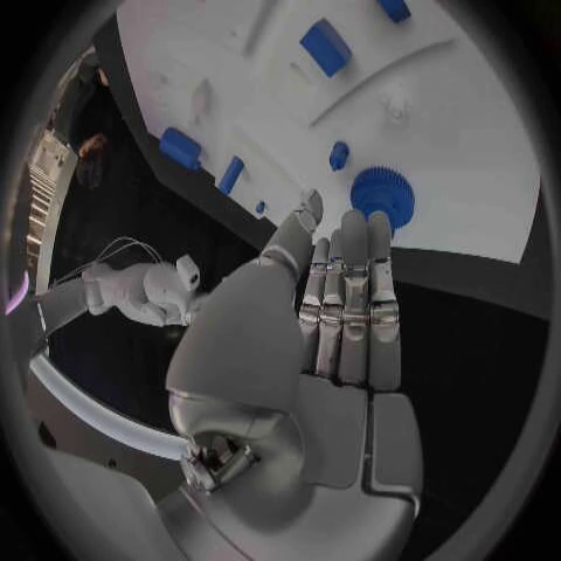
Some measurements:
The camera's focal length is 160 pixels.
Query: Which one's further back, the blue gear at pixel (x=381, y=196) or the point at (x=256, y=146)?
Result: the point at (x=256, y=146)
Query: Is it the case that the point at (x=248, y=110) is closer to the camera than the point at (x=227, y=139)? Answer yes or no.
Result: yes
Query: The blue gear at pixel (x=381, y=196) is how far from the point at (x=334, y=118)? Roughly is fine.
Result: 6 cm
Query: How far away does the point at (x=334, y=118) sit from the point where this was shot? Roughly is fine.
Result: 9 cm
Query: Kindly provide the distance between the point at (x=140, y=339) and the point at (x=227, y=139). Roughly is fine.
Result: 114 cm
Query: Give the depth of the point at (x=209, y=142) relative to the camera. Roughly is fine.
Result: 17 cm
Query: What's the as-the-crow-flies distance from the point at (x=209, y=142) to the point at (x=248, y=110)? Roughly is fine.
Result: 10 cm
Query: Kindly provide the distance between the point at (x=256, y=146) and the point at (x=149, y=271). Roughly is fine.
Result: 29 cm
